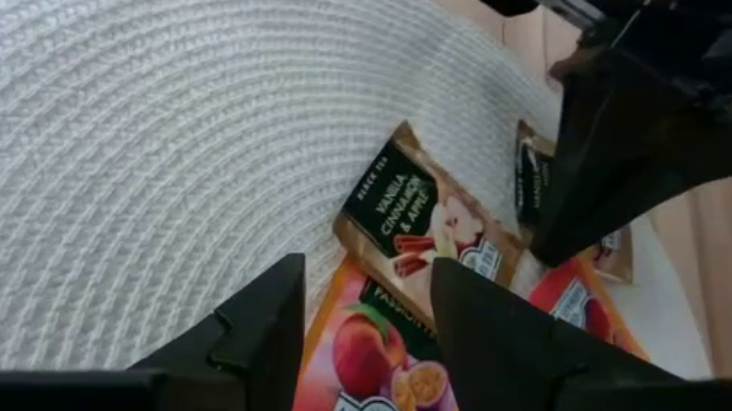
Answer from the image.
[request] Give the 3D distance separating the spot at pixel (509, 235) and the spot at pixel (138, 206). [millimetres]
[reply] 142 mm
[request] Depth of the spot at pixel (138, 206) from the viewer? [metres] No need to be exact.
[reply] 0.13 m
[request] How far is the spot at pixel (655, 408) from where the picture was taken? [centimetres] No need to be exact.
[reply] 5 cm
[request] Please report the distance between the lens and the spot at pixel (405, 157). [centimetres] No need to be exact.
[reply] 19 cm
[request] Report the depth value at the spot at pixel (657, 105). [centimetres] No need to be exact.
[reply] 16 cm
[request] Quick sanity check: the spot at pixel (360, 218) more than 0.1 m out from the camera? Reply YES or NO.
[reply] YES
